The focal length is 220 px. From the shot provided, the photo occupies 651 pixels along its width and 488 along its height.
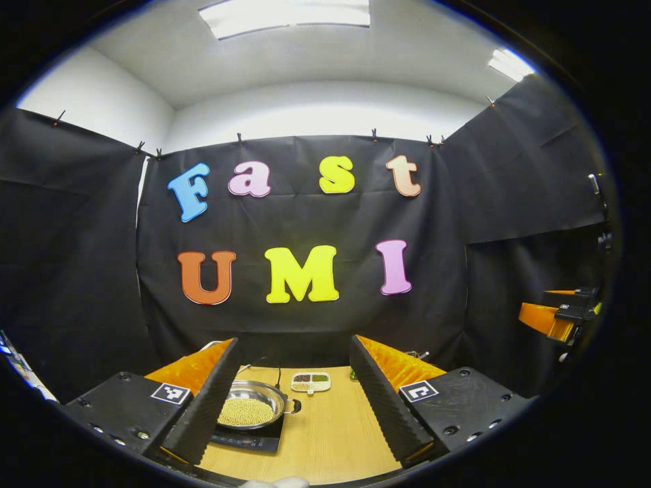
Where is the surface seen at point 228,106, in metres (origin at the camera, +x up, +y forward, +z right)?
(1.318, 1.331, -0.758)

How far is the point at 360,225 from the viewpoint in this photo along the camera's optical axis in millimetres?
1039

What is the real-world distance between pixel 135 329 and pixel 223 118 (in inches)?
69.91

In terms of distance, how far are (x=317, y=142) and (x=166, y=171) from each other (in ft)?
3.104

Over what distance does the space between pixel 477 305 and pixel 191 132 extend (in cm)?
233.1

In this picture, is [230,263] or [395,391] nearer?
[395,391]

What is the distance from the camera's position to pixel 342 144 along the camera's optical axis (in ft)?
3.637

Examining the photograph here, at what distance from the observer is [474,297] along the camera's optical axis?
86.4cm

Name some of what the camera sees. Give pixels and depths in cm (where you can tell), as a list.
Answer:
- shallow steel pot (250, 407)
- short handle (293, 405): 51.9 cm
- small white divided dish (310, 381): 67.4 cm
- black induction cooktop (247, 441)

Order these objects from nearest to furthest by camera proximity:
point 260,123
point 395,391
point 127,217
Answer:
point 395,391 < point 127,217 < point 260,123

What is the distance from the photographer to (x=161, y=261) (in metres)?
0.886

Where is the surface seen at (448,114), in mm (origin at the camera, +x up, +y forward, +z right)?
(1270, 1336, 1125)

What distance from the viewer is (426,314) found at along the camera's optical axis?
3.076 feet

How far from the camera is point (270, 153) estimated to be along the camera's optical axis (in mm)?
1071

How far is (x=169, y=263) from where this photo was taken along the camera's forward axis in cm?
89.4

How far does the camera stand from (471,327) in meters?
0.828

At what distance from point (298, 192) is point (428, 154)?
2.784 ft

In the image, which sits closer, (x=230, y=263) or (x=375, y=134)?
(x=230, y=263)
